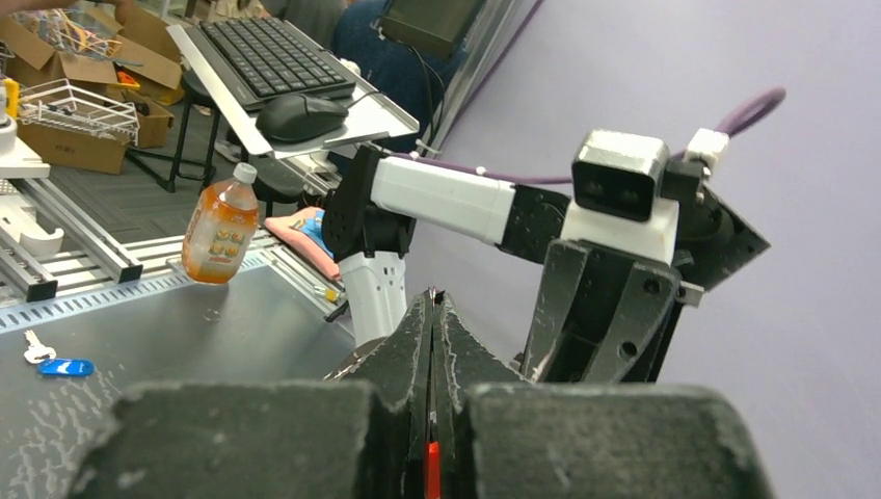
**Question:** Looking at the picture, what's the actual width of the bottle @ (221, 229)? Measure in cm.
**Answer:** 9.2 centimeters

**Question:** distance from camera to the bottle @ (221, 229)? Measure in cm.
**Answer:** 66.6 centimeters

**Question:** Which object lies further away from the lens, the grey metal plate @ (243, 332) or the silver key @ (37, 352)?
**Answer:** the grey metal plate

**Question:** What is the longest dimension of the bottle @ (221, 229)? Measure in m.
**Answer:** 0.200 meters

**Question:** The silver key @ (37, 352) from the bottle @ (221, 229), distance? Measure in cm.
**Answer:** 25.6 centimeters

